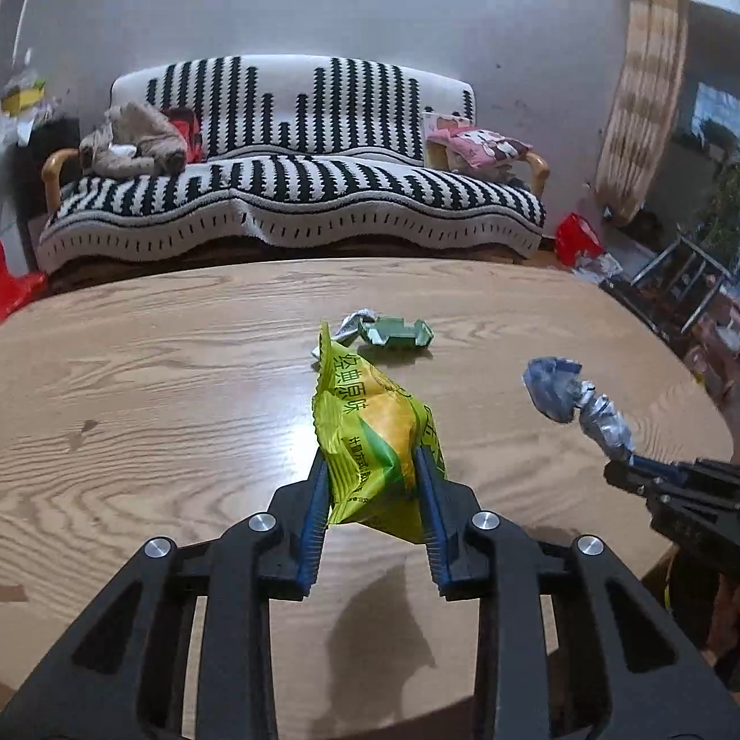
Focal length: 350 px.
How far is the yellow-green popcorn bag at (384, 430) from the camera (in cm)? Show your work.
Actual size ≈ 4.5 cm
Edges: (318, 440), (433, 423)
Size in pixels = √((433 − 318)² + (440 − 423)²) = 116 px
Depth = focal length × actual size / size in pixels = 350 × 4.5 / 116 = 13.6 cm
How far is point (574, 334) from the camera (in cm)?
45.7
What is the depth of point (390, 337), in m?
0.352
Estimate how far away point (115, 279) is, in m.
0.754
